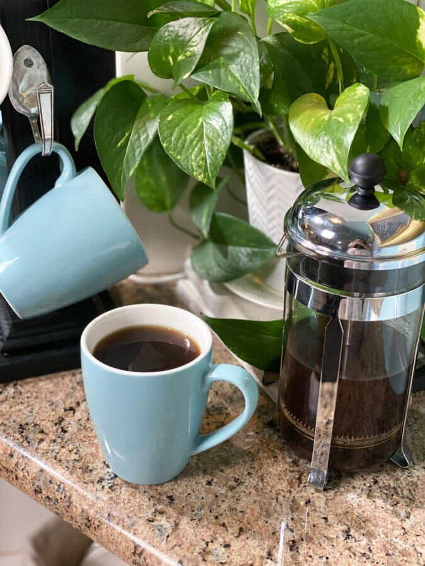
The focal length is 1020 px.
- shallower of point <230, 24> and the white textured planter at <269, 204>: Point <230, 24>
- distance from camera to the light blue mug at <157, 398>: 65.8cm
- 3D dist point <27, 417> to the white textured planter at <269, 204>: 26.4cm
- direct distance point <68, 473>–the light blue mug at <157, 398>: 10.5cm
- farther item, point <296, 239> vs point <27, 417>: Point <27, 417>
